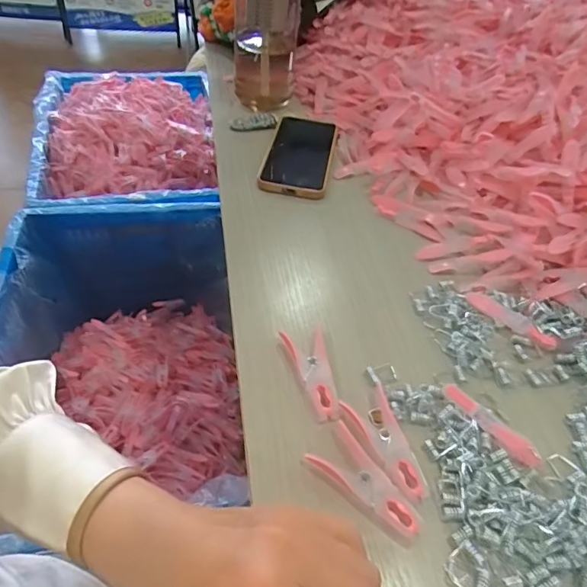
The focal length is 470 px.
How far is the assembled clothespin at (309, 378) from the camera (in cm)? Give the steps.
Edge pixels: (281, 330), (324, 422)
Real size across the line of sight ≈ 7.5 cm
Size in the image = √((324 − 281)² + (422 − 330)²) = 102 px
Depth = focal length × real size ÷ size in the image = 470 × 7.5 ÷ 102 = 34.6 cm
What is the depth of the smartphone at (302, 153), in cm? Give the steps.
Edge pixels: (303, 118), (290, 195)
Real size across the line of sight ≈ 9.4 cm
Size in the image = √((303 − 290)² + (195 − 118)²) = 78 px
Depth = focal length × real size ÷ size in the image = 470 × 9.4 ÷ 78 = 56.6 cm
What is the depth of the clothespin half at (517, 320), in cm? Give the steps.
Edge pixels: (466, 293), (557, 346)
Real size across the line of sight ≈ 9.0 cm
Size in the image = √((557 − 466)² + (346 − 293)²) = 105 px
Depth = focal length × real size ÷ size in the image = 470 × 9.0 ÷ 105 = 40.3 cm
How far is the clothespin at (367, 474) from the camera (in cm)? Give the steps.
Edge pixels: (310, 453), (406, 538)
Real size across the line of sight ≈ 8.1 cm
Size in the image = √((406 − 310)² + (538 − 453)²) = 128 px
Depth = focal length × real size ÷ size in the image = 470 × 8.1 ÷ 128 = 29.7 cm
